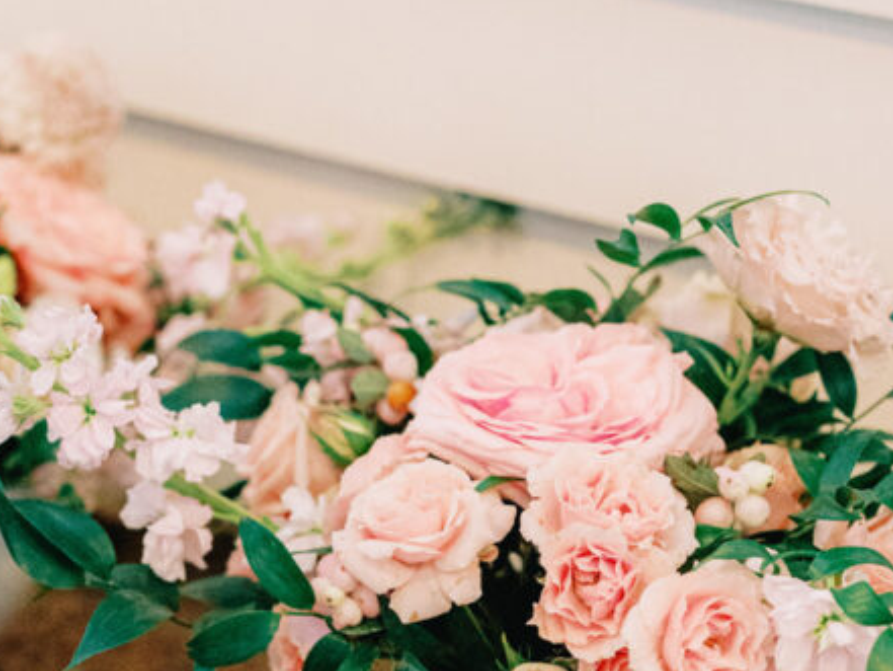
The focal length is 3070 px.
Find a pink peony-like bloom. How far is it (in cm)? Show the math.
Position in the image: (561, 398)
Opposite edges: (416, 406), (703, 394)
Apparent size = sqrt((703 - 416)^2 + (406 - 394)^2) = 287 px
Physical size: about 9.5 cm
Depth = focal length * physical size / apparent size = 3070 * 9.5 / 287 = 101.6 cm
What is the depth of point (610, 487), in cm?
98.6
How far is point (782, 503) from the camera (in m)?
1.04
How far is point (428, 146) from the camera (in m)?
1.31
